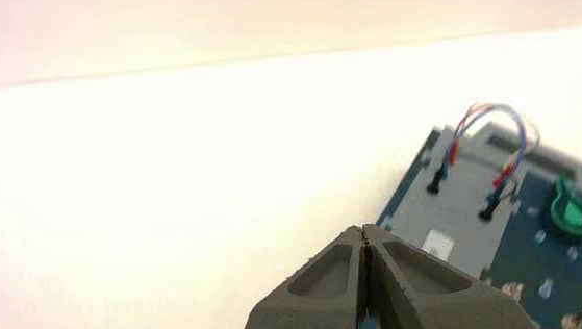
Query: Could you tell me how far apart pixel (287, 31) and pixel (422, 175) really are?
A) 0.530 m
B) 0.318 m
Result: B)
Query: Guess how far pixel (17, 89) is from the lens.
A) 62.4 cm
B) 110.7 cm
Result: A)
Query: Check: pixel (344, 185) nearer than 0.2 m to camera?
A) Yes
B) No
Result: B)
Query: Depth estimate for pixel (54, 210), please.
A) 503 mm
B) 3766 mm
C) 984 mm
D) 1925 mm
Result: A)
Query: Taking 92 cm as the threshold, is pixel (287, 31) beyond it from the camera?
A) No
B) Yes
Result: A)
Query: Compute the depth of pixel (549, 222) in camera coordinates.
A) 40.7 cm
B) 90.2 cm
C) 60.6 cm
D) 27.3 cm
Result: A)
